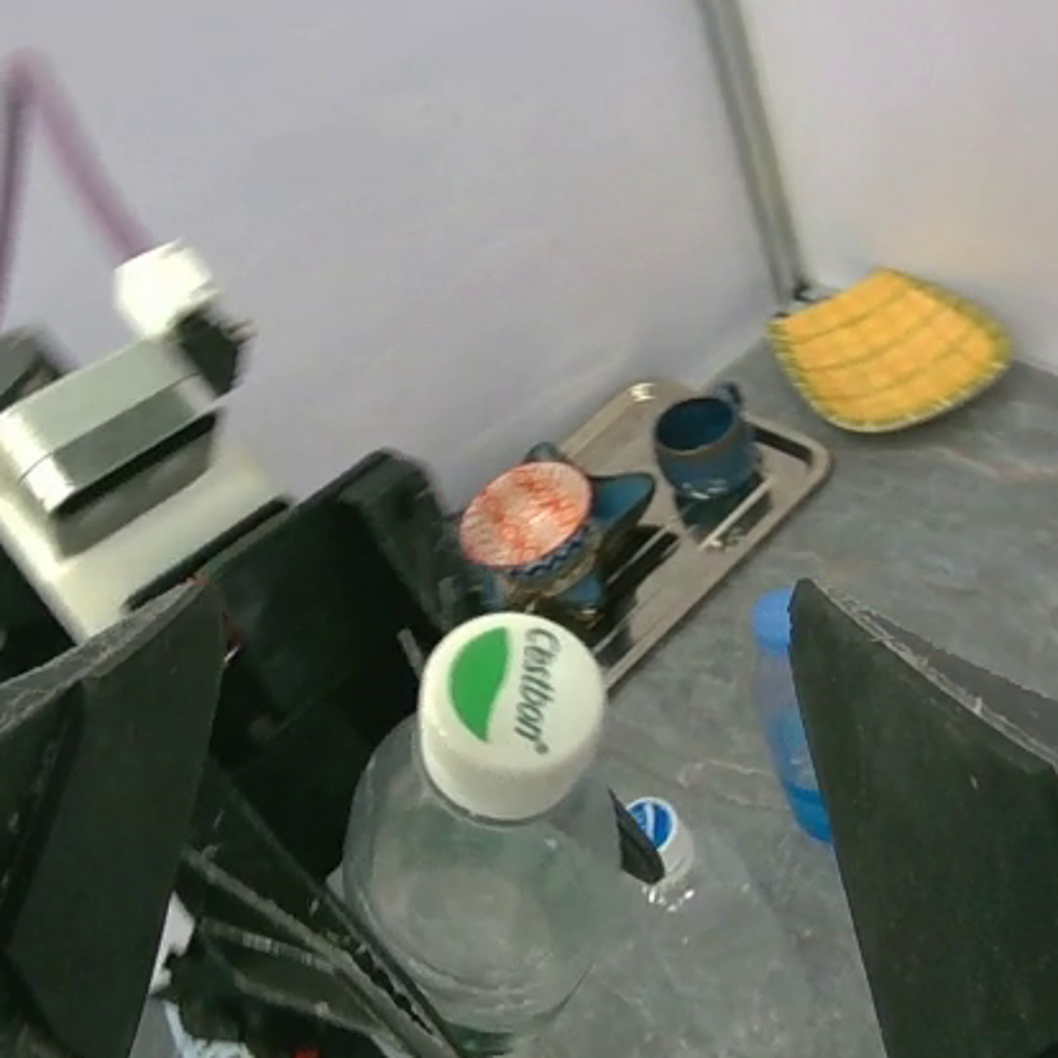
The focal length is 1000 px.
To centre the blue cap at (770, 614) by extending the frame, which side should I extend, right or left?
right
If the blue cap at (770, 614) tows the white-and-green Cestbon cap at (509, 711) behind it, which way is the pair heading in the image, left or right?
right
